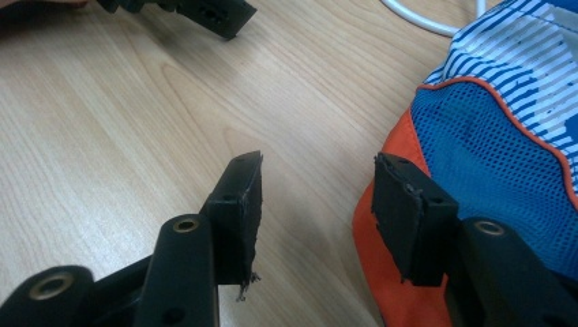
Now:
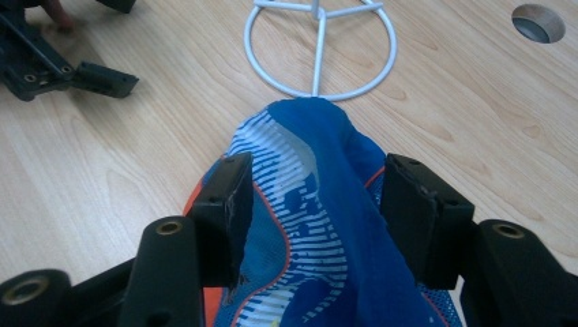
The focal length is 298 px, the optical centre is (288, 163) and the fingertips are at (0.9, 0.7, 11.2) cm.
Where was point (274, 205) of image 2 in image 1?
[547, 140]
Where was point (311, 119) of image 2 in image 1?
out of view
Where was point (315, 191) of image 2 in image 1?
out of view
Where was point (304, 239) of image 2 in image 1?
out of view
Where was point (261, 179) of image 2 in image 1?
[515, 104]
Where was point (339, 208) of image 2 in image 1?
out of view
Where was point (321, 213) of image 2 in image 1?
out of view
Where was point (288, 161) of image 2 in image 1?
[550, 76]
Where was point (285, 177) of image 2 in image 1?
[552, 100]
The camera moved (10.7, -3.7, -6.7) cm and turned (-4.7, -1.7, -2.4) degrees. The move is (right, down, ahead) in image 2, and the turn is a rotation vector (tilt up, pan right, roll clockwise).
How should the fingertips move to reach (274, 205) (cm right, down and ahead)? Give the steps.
Same point in image 1: (547, 140)
Lens distortion: small
Corrected for the turn = (547, 140) rotated by (4.7, 1.7, 2.4) degrees = (567, 126)
Shift in x = 567 - 274 = 293 px
Pixels from centre = 567 - 288 = 279 px
Depth = (focal length * move right - pixels from centre * move ahead) / shift = (298 * 10.7 - 279 * (-6.7)) / 293 = (3188.6 - (-1869.3)) / 293 = 5057.9 / 293 = 17.3 cm
Right of the camera = (x - centre x) * depth / focal length = (274 - 288) * 17.3 / 298 = -0.8 cm
Down from the camera = (y - centre y) * depth / focal length = (205 - 163) * 17.3 / 298 = 2.4 cm
From the fingertips = (right, down, depth) - fingertips = (-0.8, 2.4, 17.3) - (0.9, 0.7, 11.2) = (-1.7, 1.7, 6.1) cm
Would the fingertips close on that exact spot? no
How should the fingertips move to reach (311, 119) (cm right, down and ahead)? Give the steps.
Same point in image 1: out of view, so can't triangulate
Estimated depth ≈ 15.7 cm
Right of the camera = (x - centre x) * depth / focal length = (311 - 288) * 15.7 / 298 = 1.2 cm
Down from the camera = (y - centre y) * depth / focal length = (119 - 163) * 15.7 / 298 = -2.3 cm
From the fingertips = (right, down, depth) - fingertips = (1.2, -2.3, 15.7) - (0.9, 0.7, 11.2) = (0.3, -3.0, 4.5) cm
Would the fingertips close on that exact spot? no
